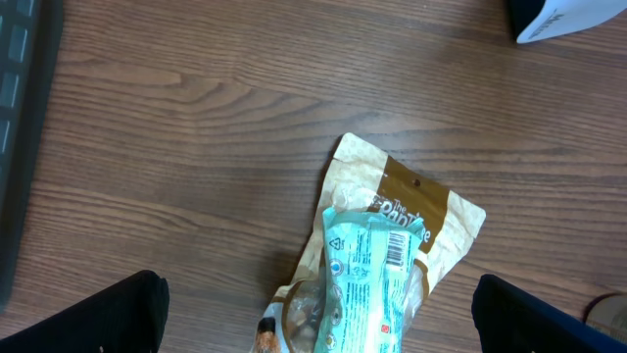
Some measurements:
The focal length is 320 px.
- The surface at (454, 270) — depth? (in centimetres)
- 30 centimetres.
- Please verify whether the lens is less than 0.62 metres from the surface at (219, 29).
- Yes.
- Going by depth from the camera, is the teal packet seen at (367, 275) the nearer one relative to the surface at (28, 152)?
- Yes.
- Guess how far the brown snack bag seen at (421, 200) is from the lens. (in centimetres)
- 27 centimetres.
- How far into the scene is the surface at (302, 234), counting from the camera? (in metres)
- 0.30 metres.
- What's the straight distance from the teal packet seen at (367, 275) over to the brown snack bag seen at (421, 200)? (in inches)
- 3 inches.
